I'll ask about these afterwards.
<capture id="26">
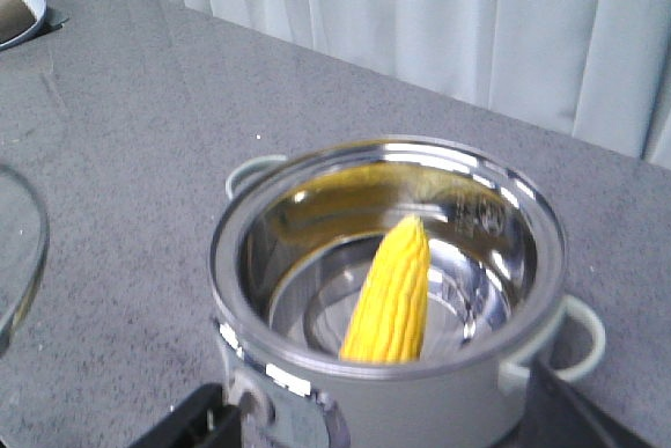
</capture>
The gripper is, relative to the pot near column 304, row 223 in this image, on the right.
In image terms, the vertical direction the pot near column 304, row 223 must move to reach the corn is down.
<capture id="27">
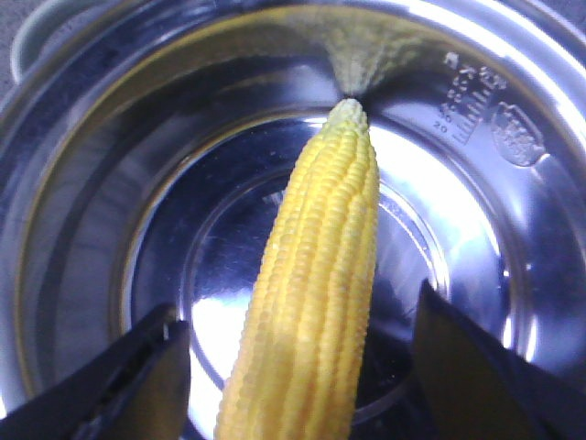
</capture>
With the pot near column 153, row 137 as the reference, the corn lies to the right in the picture.
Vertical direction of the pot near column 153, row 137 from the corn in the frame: up
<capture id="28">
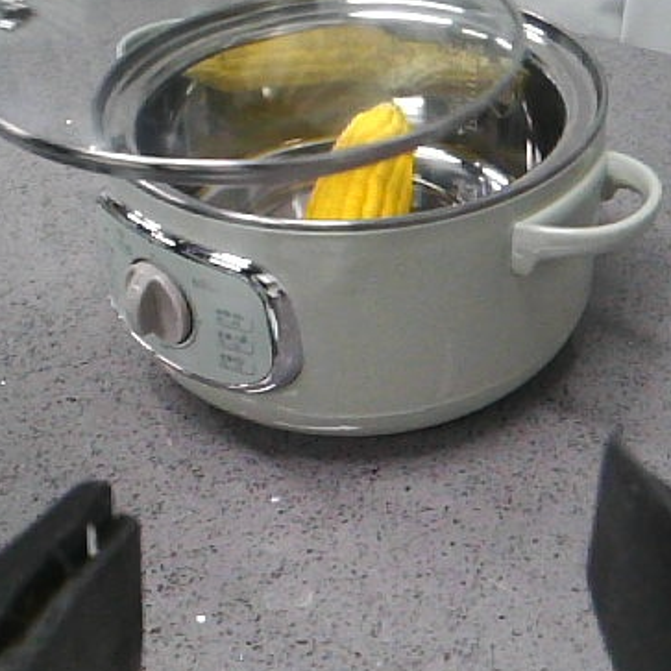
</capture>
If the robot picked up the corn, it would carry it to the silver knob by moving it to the left in the frame.
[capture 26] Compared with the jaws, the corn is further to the right in the image.
